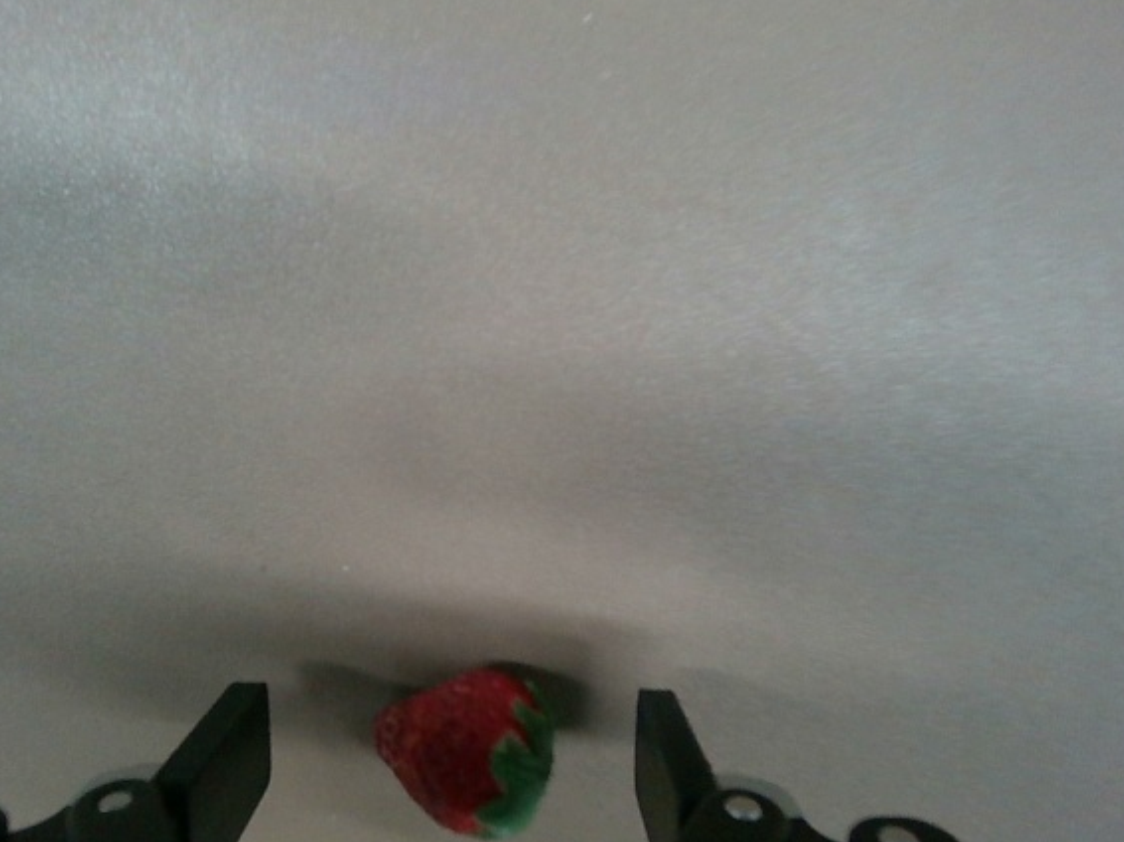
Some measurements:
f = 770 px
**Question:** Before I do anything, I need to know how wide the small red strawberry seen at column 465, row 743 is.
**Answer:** 3.1 centimetres.

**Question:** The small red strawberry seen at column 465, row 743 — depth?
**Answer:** 14.5 centimetres.

